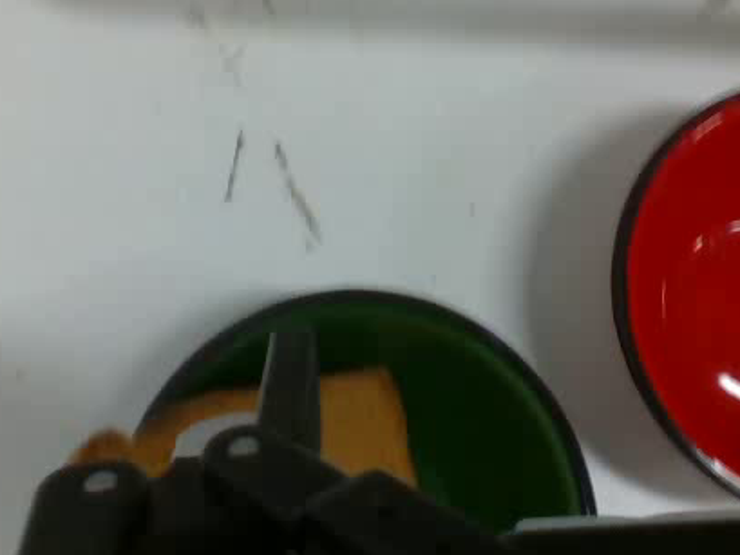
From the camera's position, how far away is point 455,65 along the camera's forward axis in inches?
16.99

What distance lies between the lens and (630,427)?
0.41 m

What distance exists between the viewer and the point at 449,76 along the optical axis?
1.412ft

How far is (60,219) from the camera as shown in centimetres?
40.4

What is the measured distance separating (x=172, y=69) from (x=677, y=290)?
0.21 m

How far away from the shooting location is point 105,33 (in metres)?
0.42

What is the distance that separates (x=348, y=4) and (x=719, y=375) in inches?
7.93

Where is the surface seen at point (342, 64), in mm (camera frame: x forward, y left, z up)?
(427, 11, 84)

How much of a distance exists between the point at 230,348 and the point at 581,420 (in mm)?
133

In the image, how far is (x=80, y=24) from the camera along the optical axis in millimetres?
420

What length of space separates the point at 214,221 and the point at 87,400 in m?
0.08

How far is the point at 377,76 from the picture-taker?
427 millimetres

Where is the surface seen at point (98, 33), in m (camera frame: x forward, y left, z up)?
(0.420, 0.105, 0.094)

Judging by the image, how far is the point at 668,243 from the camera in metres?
0.41

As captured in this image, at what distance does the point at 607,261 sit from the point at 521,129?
6.1 cm

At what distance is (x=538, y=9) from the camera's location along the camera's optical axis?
1.442 feet

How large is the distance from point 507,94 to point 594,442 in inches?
5.44

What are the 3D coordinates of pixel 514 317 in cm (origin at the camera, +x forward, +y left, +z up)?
(41.3, -5.4, -1.5)
